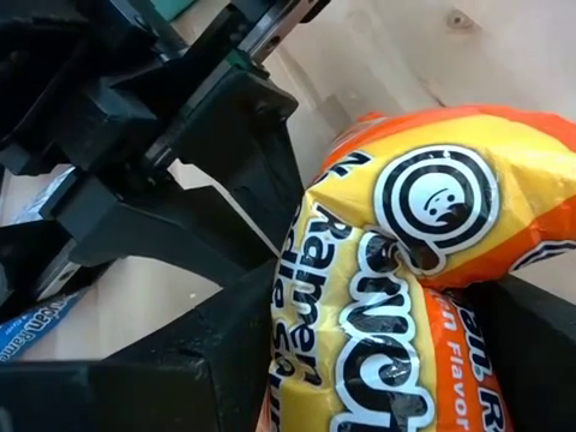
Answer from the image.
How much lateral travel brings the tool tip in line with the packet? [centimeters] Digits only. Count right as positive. 1.2
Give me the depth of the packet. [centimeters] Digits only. 7.6
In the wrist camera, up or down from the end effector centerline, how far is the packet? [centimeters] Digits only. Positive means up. 3.3
